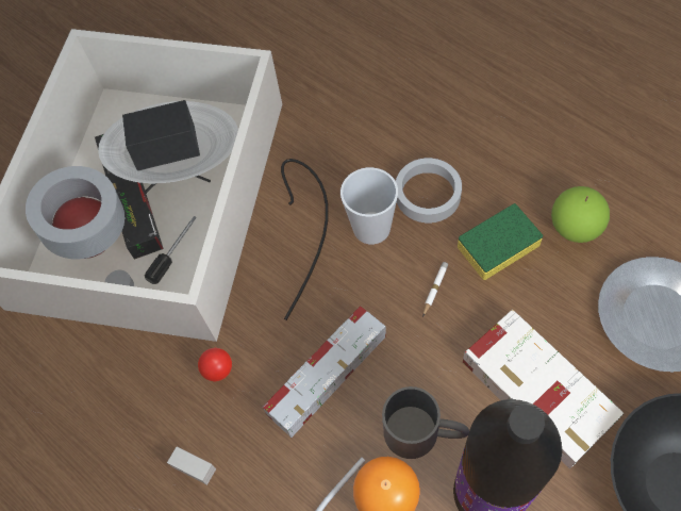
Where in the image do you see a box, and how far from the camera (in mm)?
[160,135], 1052 mm

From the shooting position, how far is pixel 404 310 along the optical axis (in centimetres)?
104.5

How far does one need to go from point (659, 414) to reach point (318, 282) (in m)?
0.468

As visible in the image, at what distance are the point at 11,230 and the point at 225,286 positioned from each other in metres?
0.292

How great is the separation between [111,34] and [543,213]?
2.222 feet

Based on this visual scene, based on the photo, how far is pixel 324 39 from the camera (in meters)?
1.277

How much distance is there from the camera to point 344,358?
3.213 feet

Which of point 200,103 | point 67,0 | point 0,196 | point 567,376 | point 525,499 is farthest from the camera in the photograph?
point 67,0

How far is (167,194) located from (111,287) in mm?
237

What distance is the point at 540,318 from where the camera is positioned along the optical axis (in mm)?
1025

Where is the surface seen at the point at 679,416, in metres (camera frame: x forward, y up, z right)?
(0.922, -0.195, 0.410)

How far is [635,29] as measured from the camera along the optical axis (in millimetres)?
1245

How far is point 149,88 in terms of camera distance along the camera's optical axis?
4.043ft

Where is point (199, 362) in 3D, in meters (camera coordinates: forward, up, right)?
(0.995, -0.136, -0.178)

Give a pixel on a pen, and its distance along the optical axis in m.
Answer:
(435, 286), 1.048 m

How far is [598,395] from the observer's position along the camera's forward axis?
93.2cm

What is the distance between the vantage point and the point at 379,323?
0.998 meters

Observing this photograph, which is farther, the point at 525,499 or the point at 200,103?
the point at 200,103

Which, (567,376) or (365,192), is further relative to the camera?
(365,192)

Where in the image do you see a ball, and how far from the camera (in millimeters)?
(215, 364), 985 millimeters
